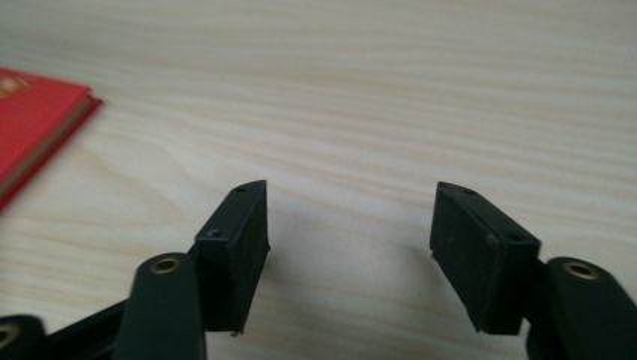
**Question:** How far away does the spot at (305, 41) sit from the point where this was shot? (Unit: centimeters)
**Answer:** 17.7

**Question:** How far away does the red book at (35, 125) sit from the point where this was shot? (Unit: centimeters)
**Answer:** 12.8

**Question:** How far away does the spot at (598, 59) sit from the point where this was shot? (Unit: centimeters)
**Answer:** 16.8

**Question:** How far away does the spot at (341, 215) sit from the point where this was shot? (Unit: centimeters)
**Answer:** 11.9

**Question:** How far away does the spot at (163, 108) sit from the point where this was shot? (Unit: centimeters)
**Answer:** 14.9

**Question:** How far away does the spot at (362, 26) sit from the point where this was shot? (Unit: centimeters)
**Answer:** 18.5

